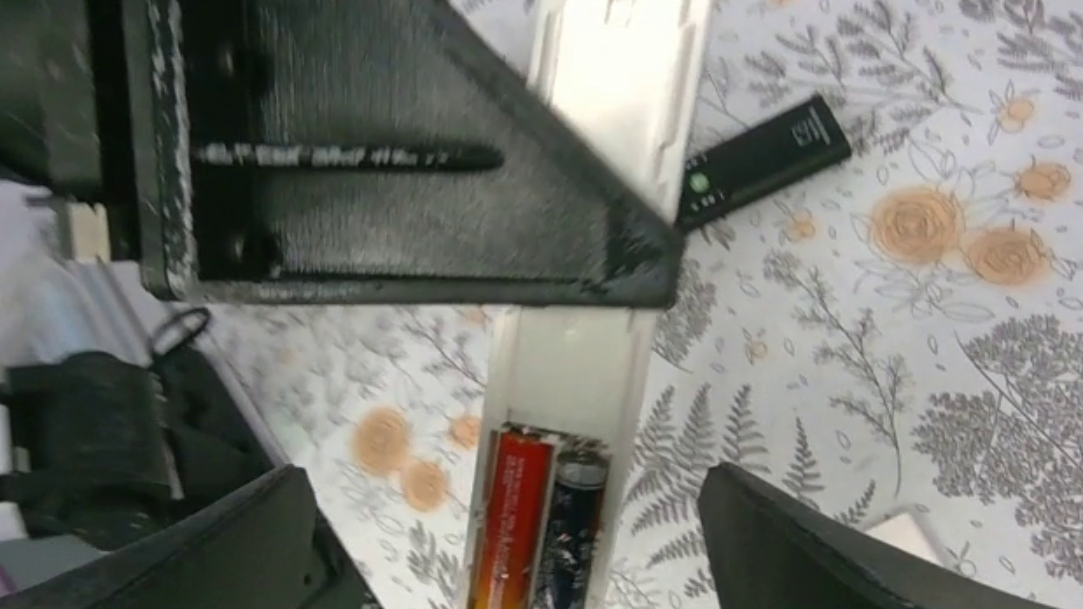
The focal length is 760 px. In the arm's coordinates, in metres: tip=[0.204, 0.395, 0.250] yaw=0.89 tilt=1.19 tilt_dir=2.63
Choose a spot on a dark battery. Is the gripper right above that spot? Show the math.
Dark battery: pixel (581, 468)
Going straight down, the gripper lands at: (505, 481)
Gap right in the picture ≈ 0.016 m
Gap up in the picture ≈ 0.001 m
Picture right, in the arm's axes = (cos(yaw), sin(yaw)) = (cos(0.89), sin(0.89)) = (0.629, 0.777)
Picture up, in the arm's axes = (-sin(yaw), cos(yaw)) = (-0.777, 0.629)
Move = gap right * picture right + gap up * picture up = 0.016 * (0.629, 0.777) + 0.001 * (-0.777, 0.629) = (0.009, 0.013) m
Goal = tip + move = (0.204, 0.395) + (0.009, 0.013) = (0.213, 0.408) m
Distance to move = sqrt(0.009^2 + 0.013^2) = 0.016 m
Lined up (within 0.02 m)? 0.016 < 0.02, so yes
